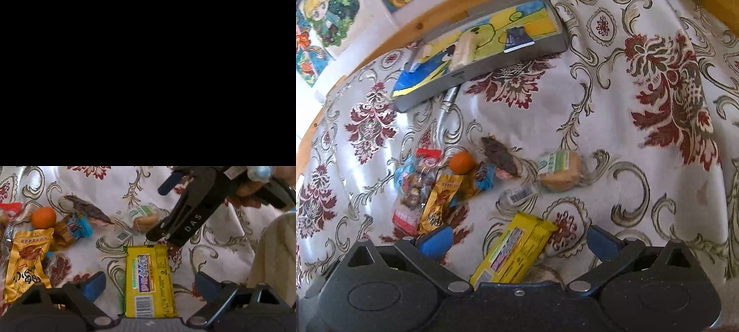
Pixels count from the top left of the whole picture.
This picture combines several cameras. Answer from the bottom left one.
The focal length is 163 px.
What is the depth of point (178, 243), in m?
0.171
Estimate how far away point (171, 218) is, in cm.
17.7
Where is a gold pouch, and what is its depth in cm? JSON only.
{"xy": [27, 264], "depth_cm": 14.3}
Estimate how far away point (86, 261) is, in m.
0.182
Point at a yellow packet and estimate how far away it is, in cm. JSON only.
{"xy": [150, 279], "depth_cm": 17.3}
